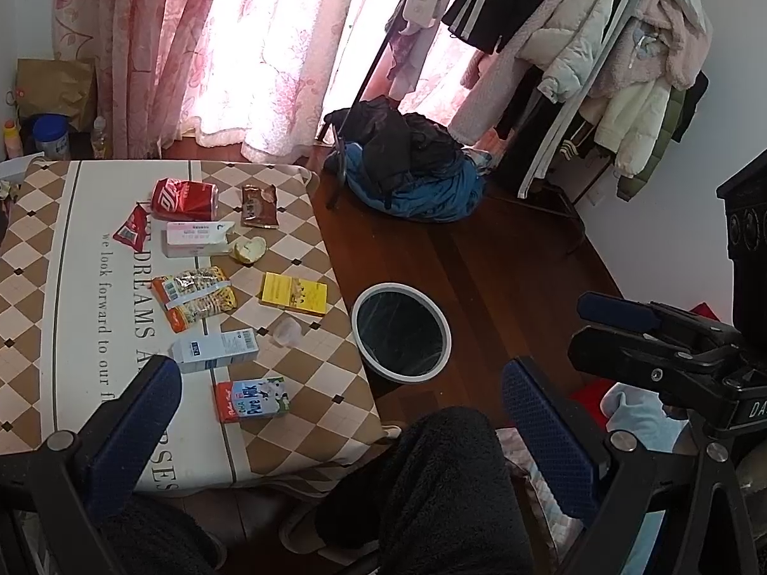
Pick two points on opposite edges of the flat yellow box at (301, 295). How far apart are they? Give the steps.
Actual span ≈ 10.4 cm
Endpoints: (261, 287), (327, 301)
Span in the image = √((327 - 261)² + (301 - 287)²) = 67 px
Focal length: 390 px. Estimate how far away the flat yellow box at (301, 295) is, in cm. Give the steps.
Distance from the camera = focal length · actual span / span in the image = 390 · 10.4 / 67 = 60.5 cm
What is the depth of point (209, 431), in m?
0.426
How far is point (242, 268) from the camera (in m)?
0.599
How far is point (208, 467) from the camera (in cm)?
39.5
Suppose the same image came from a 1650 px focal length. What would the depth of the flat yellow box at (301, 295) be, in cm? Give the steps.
Distance from the camera = focal length · actual span / span in the image = 1650 · 10.4 / 67 = 256.1 cm
